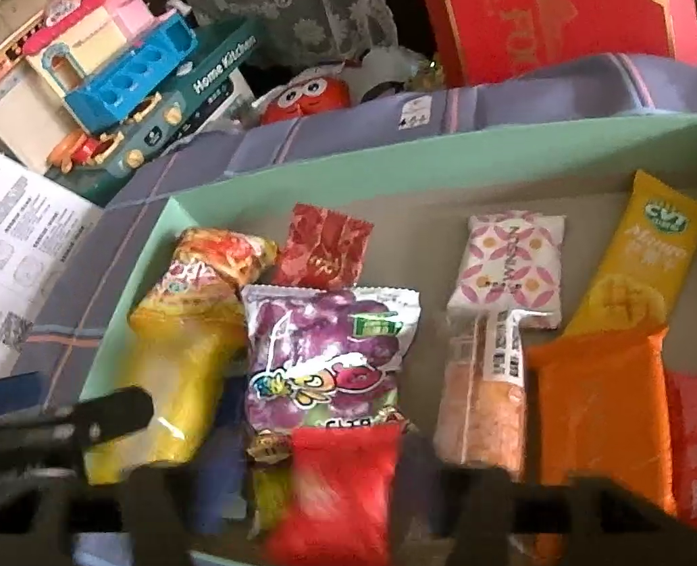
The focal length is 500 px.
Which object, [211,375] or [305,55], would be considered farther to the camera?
[305,55]

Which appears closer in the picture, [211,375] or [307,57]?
[211,375]

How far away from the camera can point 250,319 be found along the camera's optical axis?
0.239m

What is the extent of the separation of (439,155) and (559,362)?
0.141 meters

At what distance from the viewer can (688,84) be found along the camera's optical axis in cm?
30.6

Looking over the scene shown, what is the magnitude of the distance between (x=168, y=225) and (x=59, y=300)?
0.188 meters

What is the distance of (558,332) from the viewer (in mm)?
238

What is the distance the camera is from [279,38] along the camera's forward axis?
1.018 meters

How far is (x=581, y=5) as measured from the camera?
0.474m

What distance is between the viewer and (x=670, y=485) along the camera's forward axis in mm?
147

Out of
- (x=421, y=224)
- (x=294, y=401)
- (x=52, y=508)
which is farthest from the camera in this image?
(x=421, y=224)

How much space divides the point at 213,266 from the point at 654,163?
276 millimetres

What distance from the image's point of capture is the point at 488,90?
39.6 centimetres

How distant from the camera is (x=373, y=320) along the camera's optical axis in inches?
9.66

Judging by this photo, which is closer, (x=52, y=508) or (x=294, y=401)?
(x=52, y=508)

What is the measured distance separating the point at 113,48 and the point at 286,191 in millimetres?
751

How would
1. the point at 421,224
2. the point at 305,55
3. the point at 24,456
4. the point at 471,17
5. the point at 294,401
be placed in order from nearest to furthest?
the point at 24,456
the point at 294,401
the point at 421,224
the point at 471,17
the point at 305,55

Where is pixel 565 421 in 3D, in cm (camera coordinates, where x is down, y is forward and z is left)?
(5.7, 19.3, -9.3)

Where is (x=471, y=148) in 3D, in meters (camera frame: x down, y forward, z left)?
(-0.079, 0.281, -0.072)

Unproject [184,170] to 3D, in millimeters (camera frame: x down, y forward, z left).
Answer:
(-120, 499, 170)

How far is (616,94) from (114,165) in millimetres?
704

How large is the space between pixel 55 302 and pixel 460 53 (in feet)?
1.785

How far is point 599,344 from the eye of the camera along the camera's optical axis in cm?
20.1
